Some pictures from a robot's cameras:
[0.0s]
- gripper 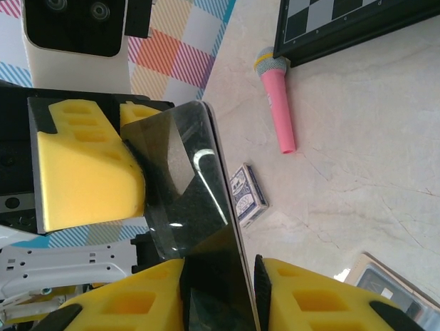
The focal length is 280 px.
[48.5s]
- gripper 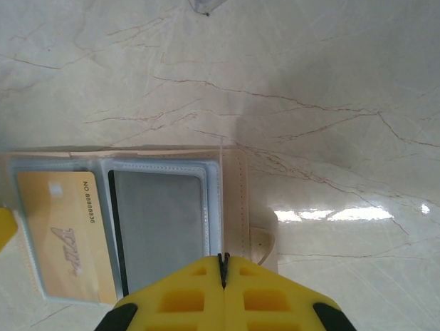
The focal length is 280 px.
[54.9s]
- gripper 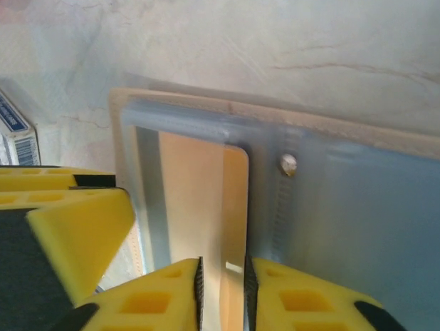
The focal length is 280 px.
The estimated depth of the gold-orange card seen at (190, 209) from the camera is 10 cm.
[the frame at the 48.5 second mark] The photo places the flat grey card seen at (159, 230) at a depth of 15 cm.
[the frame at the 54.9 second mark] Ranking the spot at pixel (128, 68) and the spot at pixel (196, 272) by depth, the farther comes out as the spot at pixel (128, 68).
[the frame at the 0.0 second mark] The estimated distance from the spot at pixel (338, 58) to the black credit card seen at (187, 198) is 38 cm.
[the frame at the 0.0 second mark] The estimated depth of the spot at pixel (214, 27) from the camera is 70 cm.
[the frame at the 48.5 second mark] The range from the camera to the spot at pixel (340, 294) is 14 cm.
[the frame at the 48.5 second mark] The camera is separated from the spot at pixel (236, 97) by 13 cm.
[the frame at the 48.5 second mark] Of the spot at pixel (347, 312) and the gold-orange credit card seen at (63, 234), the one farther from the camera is the gold-orange credit card seen at (63, 234).
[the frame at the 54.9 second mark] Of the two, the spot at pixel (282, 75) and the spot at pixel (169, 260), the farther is the spot at pixel (169, 260).
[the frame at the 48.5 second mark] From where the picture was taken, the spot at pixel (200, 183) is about 14 cm away.
